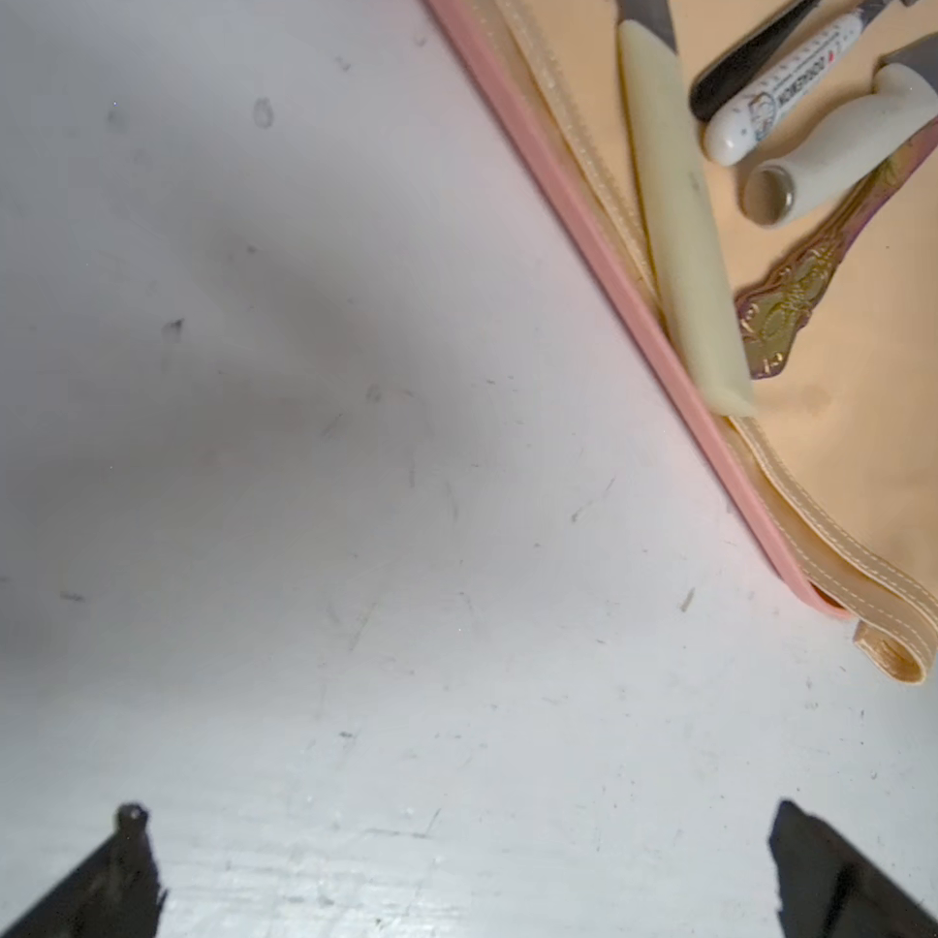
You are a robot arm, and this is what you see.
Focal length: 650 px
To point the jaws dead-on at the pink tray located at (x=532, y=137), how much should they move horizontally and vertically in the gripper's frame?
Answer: right: 1.6 cm, up: 8.6 cm
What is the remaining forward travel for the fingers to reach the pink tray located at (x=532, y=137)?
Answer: 12.0 cm
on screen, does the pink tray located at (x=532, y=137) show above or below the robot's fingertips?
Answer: above
